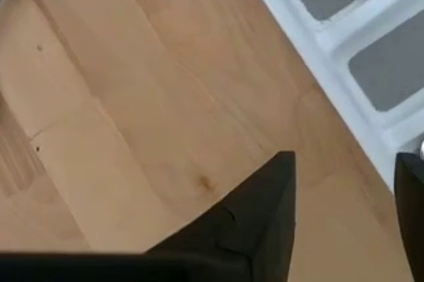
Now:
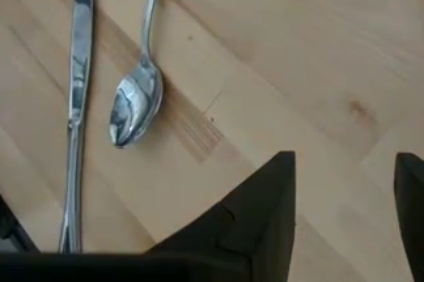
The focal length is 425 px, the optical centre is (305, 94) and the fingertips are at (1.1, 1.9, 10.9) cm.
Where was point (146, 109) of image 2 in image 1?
out of view
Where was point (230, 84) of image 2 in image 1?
[73, 116]
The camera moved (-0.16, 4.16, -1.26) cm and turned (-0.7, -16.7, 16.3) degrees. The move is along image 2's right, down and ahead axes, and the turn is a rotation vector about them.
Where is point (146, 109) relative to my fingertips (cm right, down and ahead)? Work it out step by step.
In image 1: out of view, so can't triangulate
Estimated depth ≈ 28.1 cm
Right of the camera = (x - centre x) × depth / focal length = (146 - 305) × 28.1 / 425 = -10.5 cm
Down from the camera = (y - centre y) × depth / focal length = (109 - 94) × 28.1 / 425 = 1.0 cm
Offset = (right, down, depth) - fingertips = (-10.5, 1.0, 28.1) - (1.1, 1.9, 10.9) = (-11.6, -0.9, 17.2) cm
Would closing now pinch that exact spot? no
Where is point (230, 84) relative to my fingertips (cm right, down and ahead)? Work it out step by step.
In image 1: (73, 116)
Lens distortion: small
Without the rotation = (73, 116) rotated by (0.7, 16.7, -16.3) degrees = (227, 150)
Disparity in y = 150 - 84 = 66 px
Pixels from centre = 150 - 94 = 56 px
Depth = (focal length × move down - pixels from centre × move ahead) / disparity = (425 × 4.16 - 56 × (-1.26)) / 66 = (1768 - (-70.56)) / 66 = 1838.56 / 66 = 27.9 cm
Right of the camera = (x - centre x) × depth / focal length = (230 - 305) × 27.9 / 425 = -4.9 cm
Down from the camera = (y - centre y) × depth / focal length = (84 - 94) × 27.9 / 425 = -0.7 cm
Offset = (right, down, depth) - fingertips = (-4.9, -0.7, 27.9) - (1.1, 1.9, 10.9) = (-6.0, -2.6, 17.0) cm
Would closing now pinch that exact spot? no
